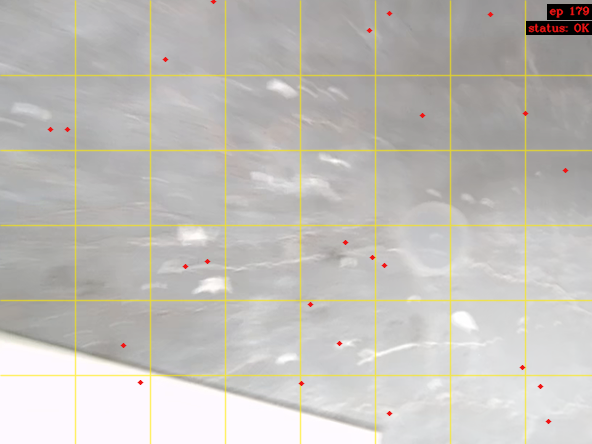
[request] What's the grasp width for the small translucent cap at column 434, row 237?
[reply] ~3.0 centimeters
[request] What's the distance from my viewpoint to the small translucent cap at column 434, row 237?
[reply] ~20.3 centimeters
